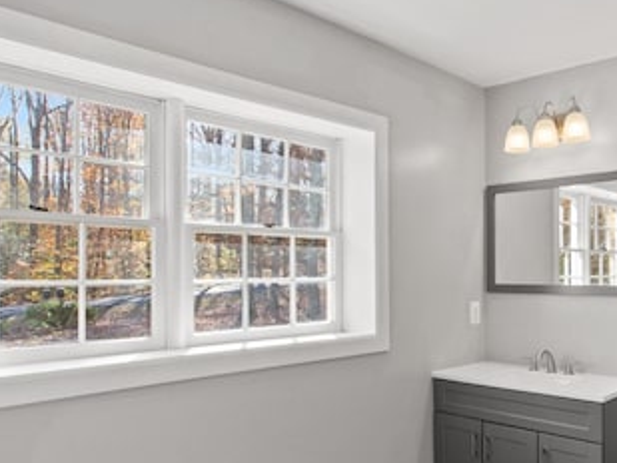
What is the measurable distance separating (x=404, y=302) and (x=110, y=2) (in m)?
1.77

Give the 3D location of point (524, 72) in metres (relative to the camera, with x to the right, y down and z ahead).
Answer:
(1.18, -0.87, 3.22)

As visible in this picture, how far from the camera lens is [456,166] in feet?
10.9

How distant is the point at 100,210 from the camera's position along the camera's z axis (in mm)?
2356

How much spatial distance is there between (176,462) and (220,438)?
18 cm

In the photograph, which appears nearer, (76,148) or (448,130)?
(76,148)

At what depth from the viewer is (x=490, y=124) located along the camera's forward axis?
11.5ft

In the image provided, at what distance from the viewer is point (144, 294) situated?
2.43 meters

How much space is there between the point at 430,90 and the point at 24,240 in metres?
2.00

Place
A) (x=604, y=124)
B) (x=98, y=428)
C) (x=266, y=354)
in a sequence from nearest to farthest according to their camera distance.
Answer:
(x=98, y=428) → (x=266, y=354) → (x=604, y=124)

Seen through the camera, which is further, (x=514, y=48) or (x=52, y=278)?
(x=514, y=48)

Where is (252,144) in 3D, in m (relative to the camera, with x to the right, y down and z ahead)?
(-0.22, -0.37, 2.77)

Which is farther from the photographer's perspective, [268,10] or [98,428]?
[268,10]

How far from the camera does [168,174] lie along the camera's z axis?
8.02 feet

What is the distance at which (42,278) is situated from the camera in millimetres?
2213

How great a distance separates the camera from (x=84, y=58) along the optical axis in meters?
2.09

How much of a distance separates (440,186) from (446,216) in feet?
0.55

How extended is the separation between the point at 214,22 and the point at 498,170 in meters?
1.80

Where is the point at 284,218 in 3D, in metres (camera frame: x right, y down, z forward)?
(-0.09, -0.06, 2.86)

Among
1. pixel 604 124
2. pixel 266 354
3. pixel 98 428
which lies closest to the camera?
pixel 98 428

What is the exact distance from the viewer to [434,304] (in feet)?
10.4

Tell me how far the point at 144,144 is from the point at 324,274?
3.36 feet

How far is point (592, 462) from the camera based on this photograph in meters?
2.43
